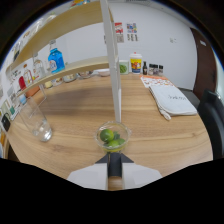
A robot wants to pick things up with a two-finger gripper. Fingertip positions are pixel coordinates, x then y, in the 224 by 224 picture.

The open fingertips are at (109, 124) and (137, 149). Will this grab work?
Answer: Yes

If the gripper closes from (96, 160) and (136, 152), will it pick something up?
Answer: No

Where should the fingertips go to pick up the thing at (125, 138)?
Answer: [[92, 144], [134, 137]]

